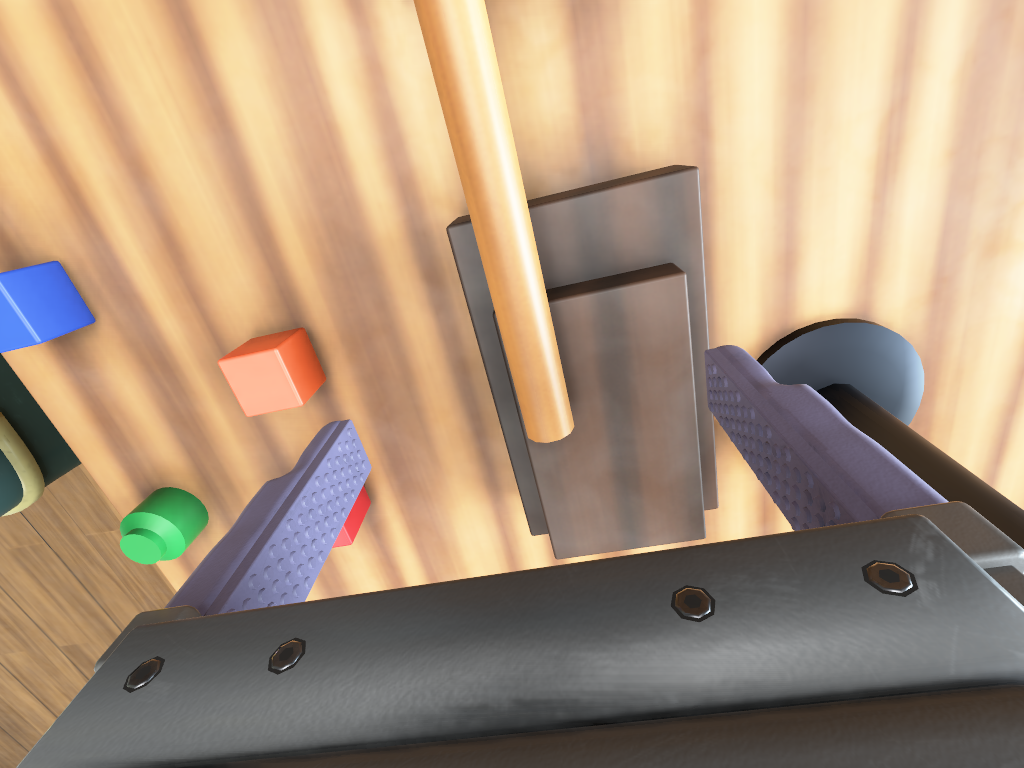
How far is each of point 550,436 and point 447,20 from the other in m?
0.164

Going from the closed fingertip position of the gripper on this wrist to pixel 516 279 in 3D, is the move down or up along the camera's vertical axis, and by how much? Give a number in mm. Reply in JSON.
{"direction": "up", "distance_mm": 51}

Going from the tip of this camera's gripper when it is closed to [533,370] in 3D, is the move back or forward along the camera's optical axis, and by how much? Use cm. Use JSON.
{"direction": "forward", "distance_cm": 5.8}

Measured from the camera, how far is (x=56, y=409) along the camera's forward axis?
33.4 cm

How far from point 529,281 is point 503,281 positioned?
1.1 centimetres

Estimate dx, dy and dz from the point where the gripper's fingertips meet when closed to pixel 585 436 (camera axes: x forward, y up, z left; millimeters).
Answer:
(99, -18, -34)

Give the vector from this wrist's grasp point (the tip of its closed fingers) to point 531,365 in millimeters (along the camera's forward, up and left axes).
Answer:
(57, 17, -4)

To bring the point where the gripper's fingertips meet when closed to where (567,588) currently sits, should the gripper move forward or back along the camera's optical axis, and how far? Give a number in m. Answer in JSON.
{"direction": "back", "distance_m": 0.092}

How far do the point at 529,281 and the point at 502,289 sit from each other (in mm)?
12

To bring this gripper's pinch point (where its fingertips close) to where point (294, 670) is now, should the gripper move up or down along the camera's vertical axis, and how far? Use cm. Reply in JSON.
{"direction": "down", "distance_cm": 2.6}

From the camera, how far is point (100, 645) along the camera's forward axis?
5.519 ft

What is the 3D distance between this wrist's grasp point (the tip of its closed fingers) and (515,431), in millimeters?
128

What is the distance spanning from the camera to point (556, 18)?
0.228 m

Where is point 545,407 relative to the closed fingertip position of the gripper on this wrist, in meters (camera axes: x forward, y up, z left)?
(0.066, -0.002, -0.011)

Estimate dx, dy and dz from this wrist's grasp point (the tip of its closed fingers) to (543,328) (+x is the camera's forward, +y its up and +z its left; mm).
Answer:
(53, 33, -9)

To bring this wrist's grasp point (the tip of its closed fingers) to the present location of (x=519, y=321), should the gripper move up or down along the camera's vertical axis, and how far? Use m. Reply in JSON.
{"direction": "up", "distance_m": 0.035}

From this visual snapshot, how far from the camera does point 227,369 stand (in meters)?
0.273

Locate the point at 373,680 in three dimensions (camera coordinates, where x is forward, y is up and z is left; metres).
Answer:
(0.055, -0.034, 0.016)

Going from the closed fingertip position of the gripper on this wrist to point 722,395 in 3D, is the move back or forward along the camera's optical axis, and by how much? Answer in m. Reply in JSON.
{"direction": "back", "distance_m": 0.023}

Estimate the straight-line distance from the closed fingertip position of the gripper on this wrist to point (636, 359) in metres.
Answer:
0.099
